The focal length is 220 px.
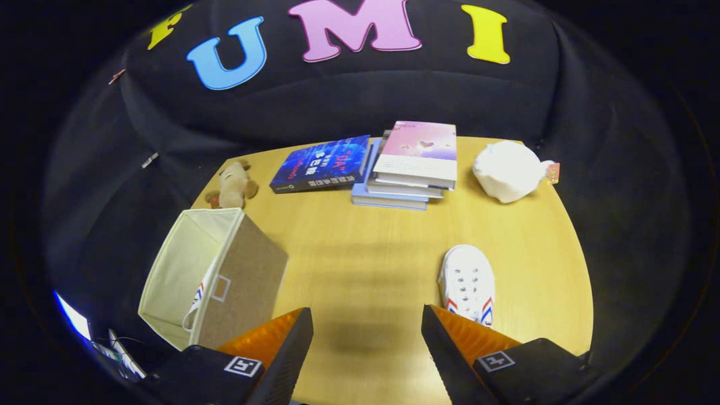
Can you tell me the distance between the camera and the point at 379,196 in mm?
470

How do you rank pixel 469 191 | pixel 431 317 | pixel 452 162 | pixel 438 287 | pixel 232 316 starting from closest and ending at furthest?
pixel 431 317
pixel 232 316
pixel 438 287
pixel 452 162
pixel 469 191

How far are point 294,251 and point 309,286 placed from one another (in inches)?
3.95

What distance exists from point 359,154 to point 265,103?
1.575 ft

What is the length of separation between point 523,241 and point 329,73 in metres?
0.743

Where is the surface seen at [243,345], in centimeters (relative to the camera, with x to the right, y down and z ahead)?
(-6.1, 8.0, 7.8)

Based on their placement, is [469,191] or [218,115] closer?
[469,191]

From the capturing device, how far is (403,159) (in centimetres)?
45.4

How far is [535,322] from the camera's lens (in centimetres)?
22.8

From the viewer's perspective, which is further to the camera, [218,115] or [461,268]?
[218,115]

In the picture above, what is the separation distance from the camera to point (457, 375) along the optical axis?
60 mm

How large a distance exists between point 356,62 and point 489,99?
45.7cm

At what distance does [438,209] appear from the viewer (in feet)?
1.497

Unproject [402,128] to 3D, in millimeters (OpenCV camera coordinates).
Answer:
(112, -235, 567)

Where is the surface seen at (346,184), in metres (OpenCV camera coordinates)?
(-0.034, -0.053, 0.573)

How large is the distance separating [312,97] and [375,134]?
273 mm

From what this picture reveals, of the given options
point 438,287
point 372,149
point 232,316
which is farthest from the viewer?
point 372,149

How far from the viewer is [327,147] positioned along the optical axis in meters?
0.622

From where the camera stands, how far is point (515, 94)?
0.546 metres

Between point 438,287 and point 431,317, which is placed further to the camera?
point 438,287

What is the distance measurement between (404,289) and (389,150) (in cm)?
33.8

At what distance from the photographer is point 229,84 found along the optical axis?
0.612 m

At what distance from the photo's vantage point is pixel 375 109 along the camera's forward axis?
69.4 centimetres
